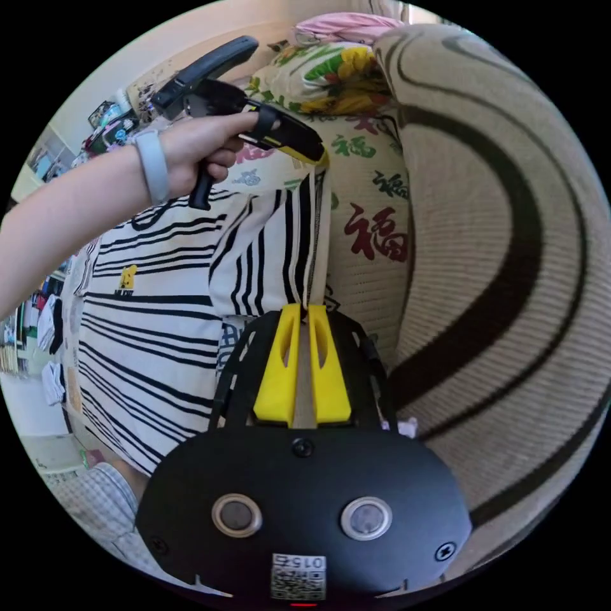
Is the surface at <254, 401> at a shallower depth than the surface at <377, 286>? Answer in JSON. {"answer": true}
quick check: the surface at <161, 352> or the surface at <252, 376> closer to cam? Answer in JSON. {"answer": "surface at <252, 376>"}
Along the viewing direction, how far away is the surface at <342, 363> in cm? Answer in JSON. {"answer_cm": 8}
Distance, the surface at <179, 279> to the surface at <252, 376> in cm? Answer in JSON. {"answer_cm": 25}
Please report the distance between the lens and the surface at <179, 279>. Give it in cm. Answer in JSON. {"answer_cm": 24}
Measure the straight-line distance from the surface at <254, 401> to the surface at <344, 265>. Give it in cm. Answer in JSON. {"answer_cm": 22}
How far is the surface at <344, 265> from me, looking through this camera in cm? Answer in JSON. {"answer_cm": 24}
